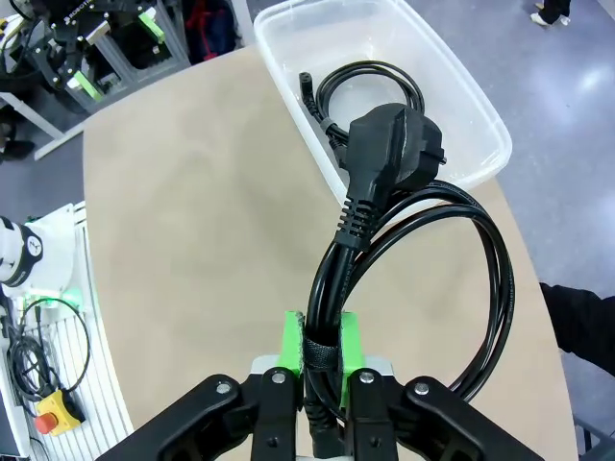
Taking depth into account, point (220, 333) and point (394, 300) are 0.221m apart.
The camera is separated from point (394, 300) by 0.414m.
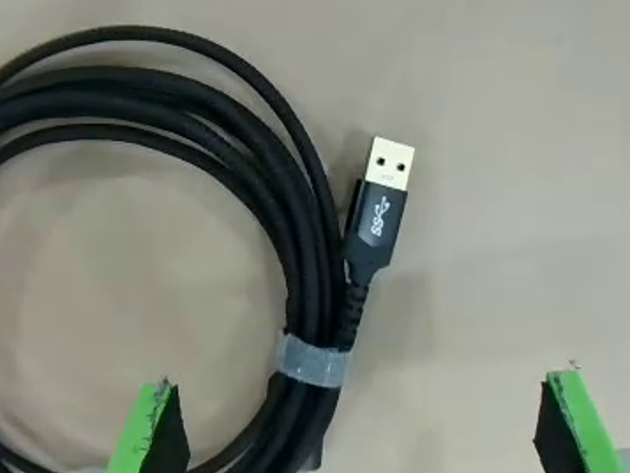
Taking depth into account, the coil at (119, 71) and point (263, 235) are 0.061m apart.
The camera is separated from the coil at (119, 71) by 0.160m.
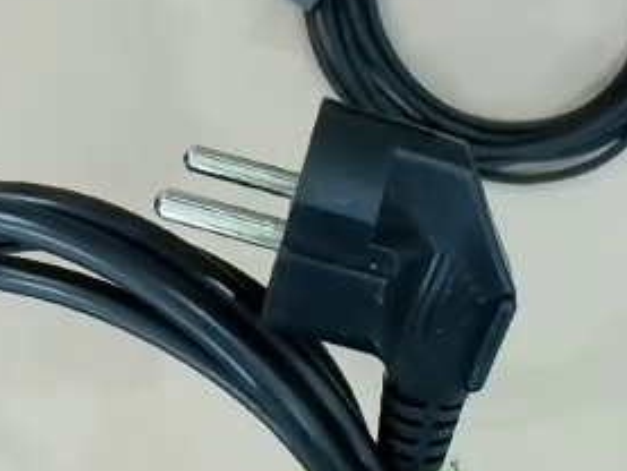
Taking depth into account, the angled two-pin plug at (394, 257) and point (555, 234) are 0.219m apart.
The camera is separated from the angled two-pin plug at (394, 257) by 0.109m.
